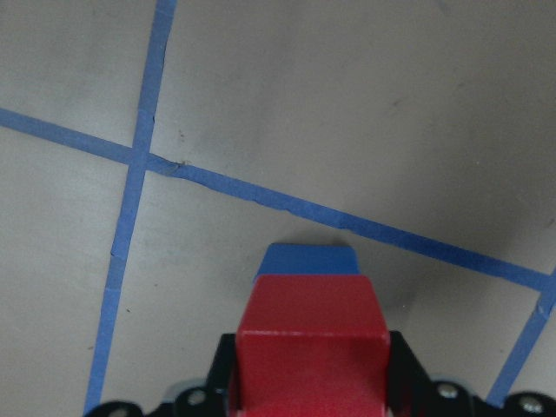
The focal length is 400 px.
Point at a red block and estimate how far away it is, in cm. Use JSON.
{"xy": [314, 336], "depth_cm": 13.6}
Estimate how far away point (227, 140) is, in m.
0.217
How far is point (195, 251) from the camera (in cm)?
23.5
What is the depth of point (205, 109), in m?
0.214
